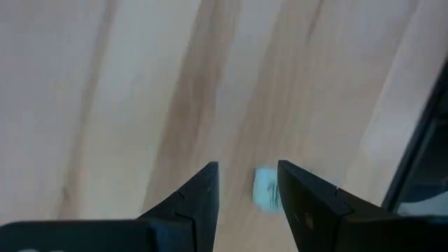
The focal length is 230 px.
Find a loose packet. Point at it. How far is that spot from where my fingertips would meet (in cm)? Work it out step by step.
Where the fingertips would meet: at (246, 167), depth ≈ 11.0 cm
Loose packet: at (265, 188), depth ≈ 15.8 cm
Ahead = object depth - fingertip depth = 15.8 - 11.0 = 4.8 cm
Right of the fingertips ≈ 1.8 cm
Down from the fingertips ≈ 2.3 cm
Total distance = √(ahead² + right² + down²) = √(4.8² + 1.8² + 2.3²) = 5.6 cm
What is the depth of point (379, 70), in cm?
16.1
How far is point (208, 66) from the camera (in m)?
0.137
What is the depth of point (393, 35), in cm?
15.8
